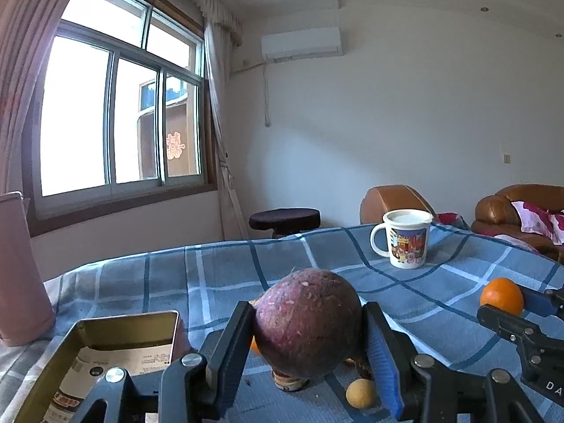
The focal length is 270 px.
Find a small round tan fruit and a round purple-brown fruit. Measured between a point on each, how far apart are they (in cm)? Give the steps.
Small round tan fruit: at (362, 390), depth ≈ 18.9 cm
Round purple-brown fruit: at (308, 316), depth ≈ 9.6 cm
Gap in the image plane ≈ 10.3 cm
Depth gap = 18.9 - 9.6 = 9.3 cm
Straight-line distance = √(gap in the image plane² + depth gap²) = √(10.3² + 9.3²) = 13.9 cm
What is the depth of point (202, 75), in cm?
208.7
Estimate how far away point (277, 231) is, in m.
2.264
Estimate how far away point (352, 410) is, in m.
0.188
